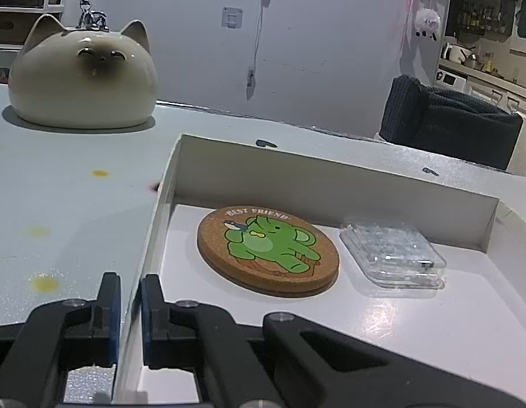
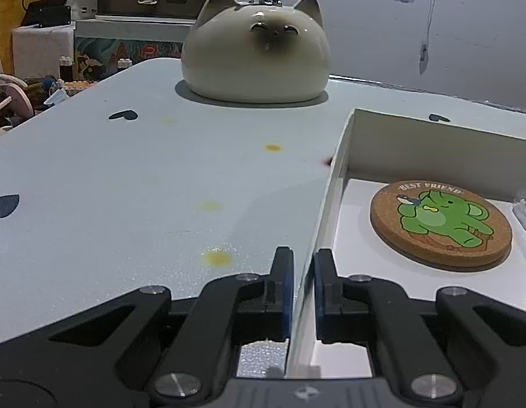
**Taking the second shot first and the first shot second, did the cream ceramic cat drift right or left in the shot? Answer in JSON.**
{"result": "left"}

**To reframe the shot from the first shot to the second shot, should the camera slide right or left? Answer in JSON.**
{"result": "left"}

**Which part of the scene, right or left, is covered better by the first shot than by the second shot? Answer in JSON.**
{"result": "right"}

